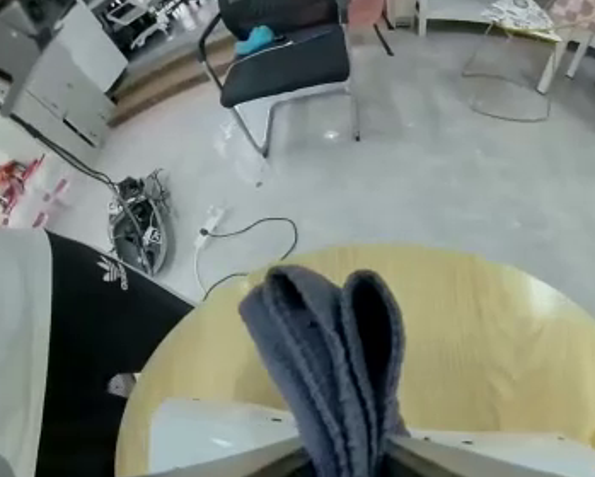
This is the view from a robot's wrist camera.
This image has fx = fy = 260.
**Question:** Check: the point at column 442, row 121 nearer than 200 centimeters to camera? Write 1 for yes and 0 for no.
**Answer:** 1

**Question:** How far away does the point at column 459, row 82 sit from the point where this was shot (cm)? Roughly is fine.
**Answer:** 129

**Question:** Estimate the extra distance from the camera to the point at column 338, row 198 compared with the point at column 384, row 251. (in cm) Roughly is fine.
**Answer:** 93

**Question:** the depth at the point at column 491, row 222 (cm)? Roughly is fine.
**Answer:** 87

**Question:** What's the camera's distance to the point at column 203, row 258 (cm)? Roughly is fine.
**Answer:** 122

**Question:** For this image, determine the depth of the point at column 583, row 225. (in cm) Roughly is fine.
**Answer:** 72

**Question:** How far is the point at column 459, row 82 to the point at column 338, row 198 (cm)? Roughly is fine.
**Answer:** 108

